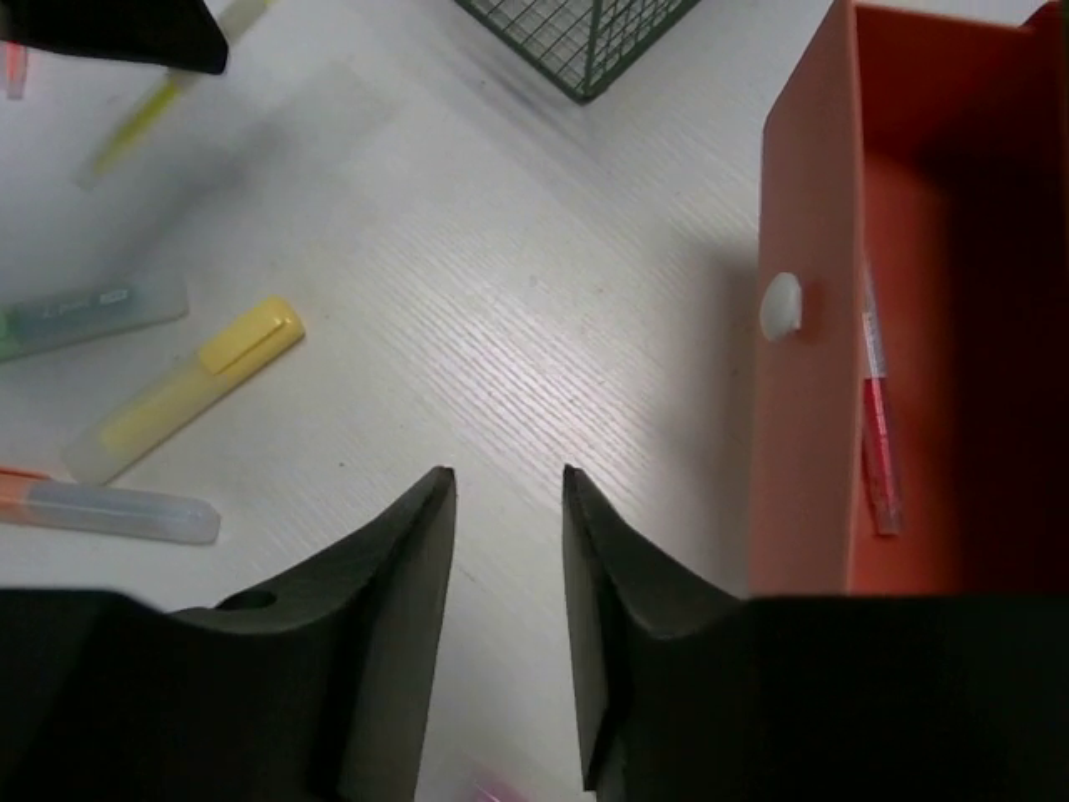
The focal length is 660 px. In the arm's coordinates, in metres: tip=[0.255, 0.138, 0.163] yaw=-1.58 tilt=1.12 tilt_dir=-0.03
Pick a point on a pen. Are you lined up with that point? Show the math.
Pen: pixel (35, 500)
Spot straight below the gripper: (508, 525)
Offset right in the picture: about -0.200 m
Offset up in the picture: about 0.007 m
Picture right, in the arm's axes = (cos(yaw), sin(yaw)) = (cos(-1.58), sin(-1.58)) = (-0.009, -1.000)
Picture up, in the arm's axes = (-sin(yaw), cos(yaw)) = (1.000, -0.009)
Move = offset right * picture right + offset up * picture up = -0.200 * (-0.009, -1.000) + 0.007 * (1.000, -0.009) = (0.009, 0.200) m
Goal = tip + move = (0.255, 0.138) + (0.009, 0.200) = (0.264, 0.338) m
Length of the move = sqrt(0.009^2 + 0.200^2) = 0.200 m
Lined up (within 0.02 m)? 0.200 >= 0.02, so no
